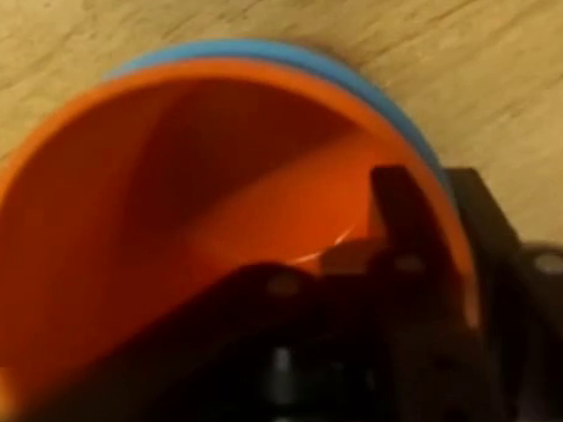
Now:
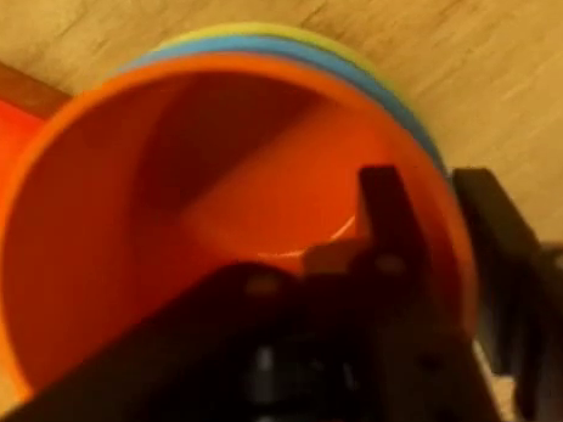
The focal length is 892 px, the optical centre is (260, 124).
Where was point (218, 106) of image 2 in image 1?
moved
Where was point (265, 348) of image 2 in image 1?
on the gripper
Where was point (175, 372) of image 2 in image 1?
on the gripper
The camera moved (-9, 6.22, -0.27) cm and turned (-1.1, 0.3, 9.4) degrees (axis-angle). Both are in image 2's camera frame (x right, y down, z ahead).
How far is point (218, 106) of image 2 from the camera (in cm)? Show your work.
Match in image 1: it moved, so can't triangulate
Depth by eye ≈ 21.7 cm
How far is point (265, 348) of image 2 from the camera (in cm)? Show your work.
Match in image 1: it moves with the camera, so can't triangulate
Depth by eye ≈ 11.4 cm
